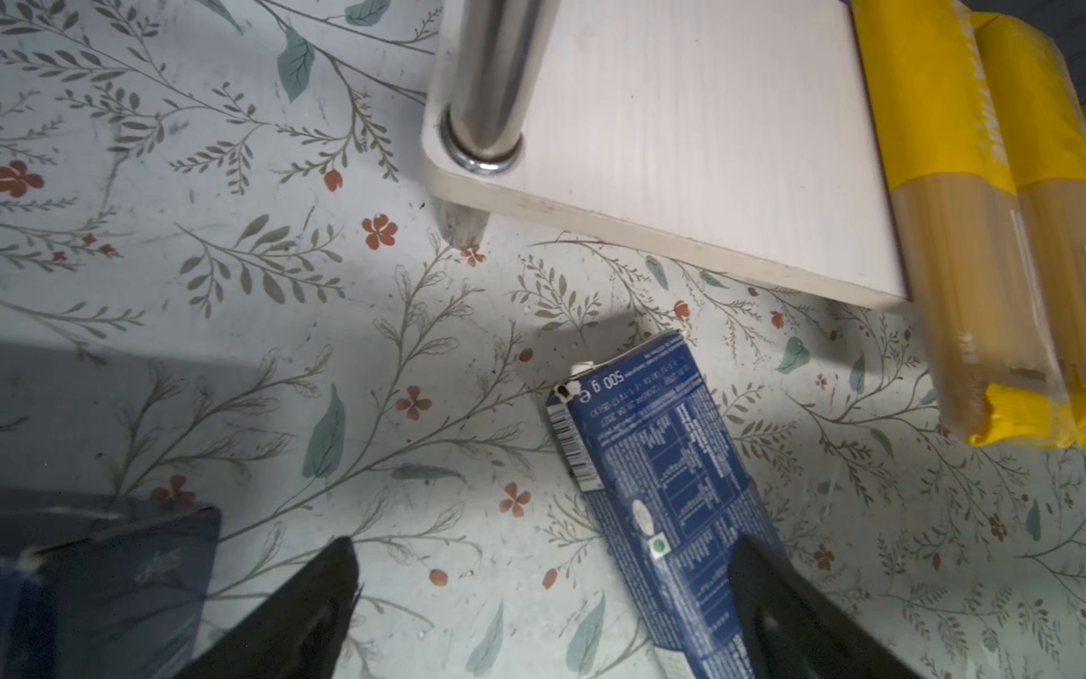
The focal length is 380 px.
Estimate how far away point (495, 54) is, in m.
0.10
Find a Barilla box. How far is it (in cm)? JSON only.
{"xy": [646, 444], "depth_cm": 16.7}
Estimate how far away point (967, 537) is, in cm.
26.9
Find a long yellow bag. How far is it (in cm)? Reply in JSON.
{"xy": [922, 81], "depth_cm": 21.4}
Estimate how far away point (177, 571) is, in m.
0.13
